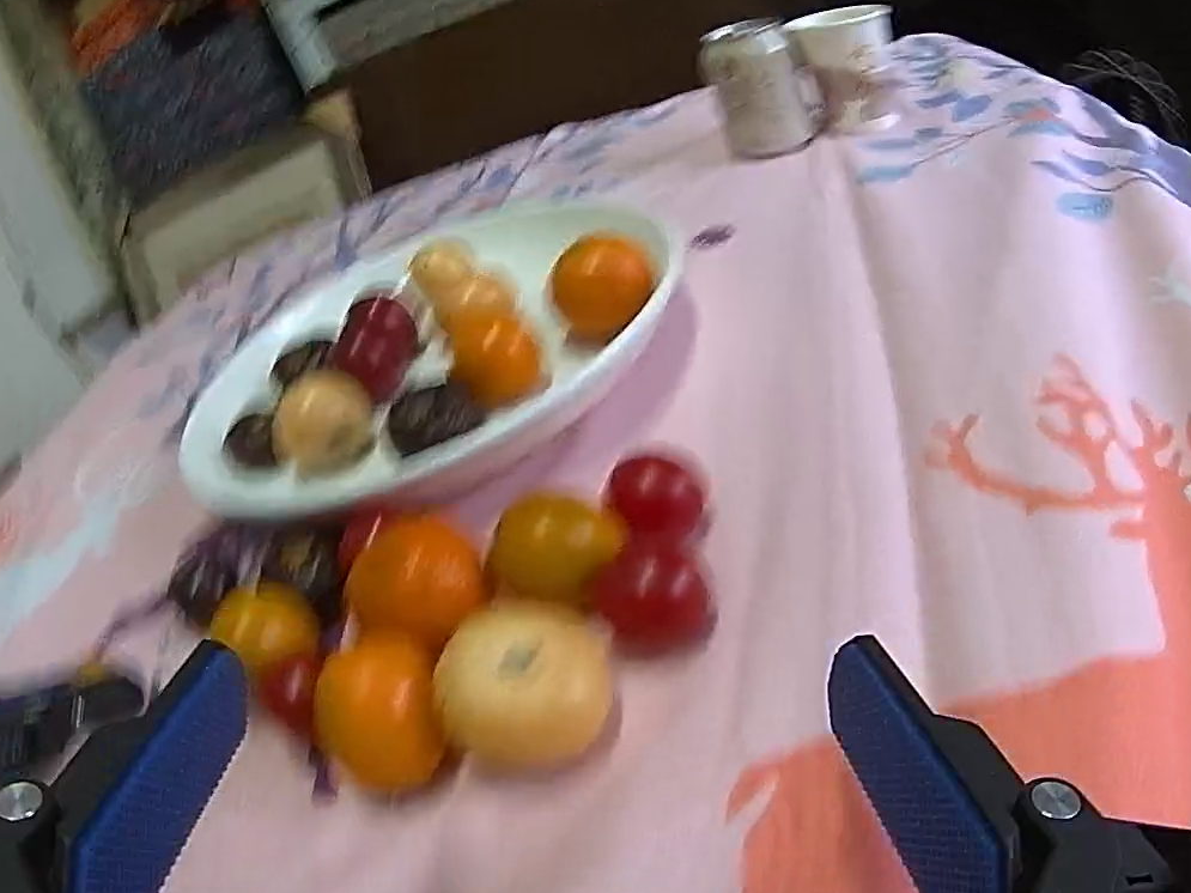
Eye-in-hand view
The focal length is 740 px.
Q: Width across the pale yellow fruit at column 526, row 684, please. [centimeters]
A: 4.3 centimeters
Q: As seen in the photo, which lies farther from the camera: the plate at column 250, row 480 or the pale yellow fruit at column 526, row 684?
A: the plate
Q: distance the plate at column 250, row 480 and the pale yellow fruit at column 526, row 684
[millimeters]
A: 211 millimeters
